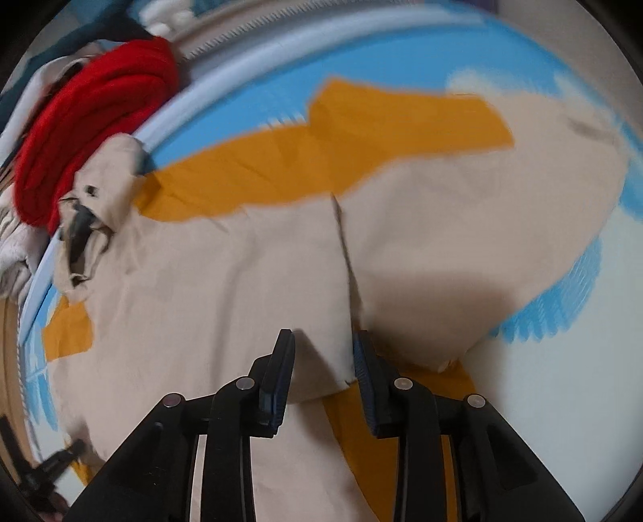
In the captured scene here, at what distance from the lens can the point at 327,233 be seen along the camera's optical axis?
0.165m

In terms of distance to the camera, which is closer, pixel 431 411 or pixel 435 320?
pixel 431 411

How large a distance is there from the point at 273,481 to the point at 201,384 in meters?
0.089

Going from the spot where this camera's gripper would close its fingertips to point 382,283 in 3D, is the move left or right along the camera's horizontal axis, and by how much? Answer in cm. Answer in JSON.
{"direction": "right", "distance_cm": 3.3}

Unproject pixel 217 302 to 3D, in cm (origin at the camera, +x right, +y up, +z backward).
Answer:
(-7.9, -2.3, -17.5)

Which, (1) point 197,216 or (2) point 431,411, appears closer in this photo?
(2) point 431,411

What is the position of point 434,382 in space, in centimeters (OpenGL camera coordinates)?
(6.4, -6.3, -12.2)

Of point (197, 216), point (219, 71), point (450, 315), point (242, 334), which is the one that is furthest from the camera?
point (219, 71)

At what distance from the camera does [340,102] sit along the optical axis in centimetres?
16.8

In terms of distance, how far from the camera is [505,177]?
0.144m

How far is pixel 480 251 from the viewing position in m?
0.126

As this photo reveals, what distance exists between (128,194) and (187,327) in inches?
6.74

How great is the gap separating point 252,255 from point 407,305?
11.4 centimetres

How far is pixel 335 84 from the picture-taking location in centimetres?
17.1

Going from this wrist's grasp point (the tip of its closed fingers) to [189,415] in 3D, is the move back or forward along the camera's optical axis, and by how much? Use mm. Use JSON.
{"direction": "back", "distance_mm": 64}

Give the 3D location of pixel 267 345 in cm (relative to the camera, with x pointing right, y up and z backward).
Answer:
(-3.6, -4.8, -15.4)

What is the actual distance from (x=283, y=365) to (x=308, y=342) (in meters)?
0.044

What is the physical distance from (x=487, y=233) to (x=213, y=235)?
208 mm

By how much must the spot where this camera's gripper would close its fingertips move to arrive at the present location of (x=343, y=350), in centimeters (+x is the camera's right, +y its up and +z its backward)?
(1.1, -0.6, 0.0)

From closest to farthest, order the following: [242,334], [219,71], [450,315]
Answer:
[450,315], [242,334], [219,71]

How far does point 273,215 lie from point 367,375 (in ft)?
0.462

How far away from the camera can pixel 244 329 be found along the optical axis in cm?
16.3

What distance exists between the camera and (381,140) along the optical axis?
154 millimetres

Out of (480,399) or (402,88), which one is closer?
(480,399)

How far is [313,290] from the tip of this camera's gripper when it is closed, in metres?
0.034

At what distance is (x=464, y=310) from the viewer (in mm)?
118

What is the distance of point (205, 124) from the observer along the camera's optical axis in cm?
28.4
